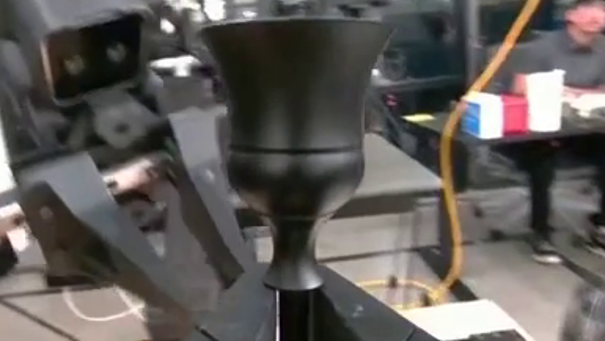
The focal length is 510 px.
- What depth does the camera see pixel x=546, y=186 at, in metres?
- About 2.658 metres
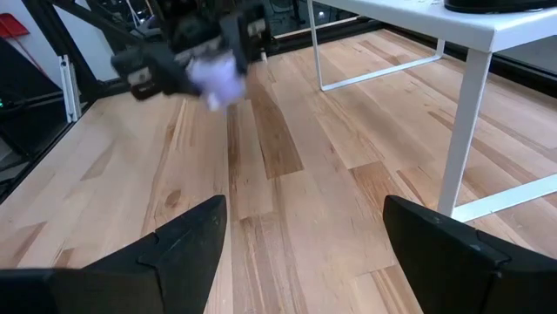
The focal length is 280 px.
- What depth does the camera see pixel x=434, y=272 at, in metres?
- About 0.077 metres
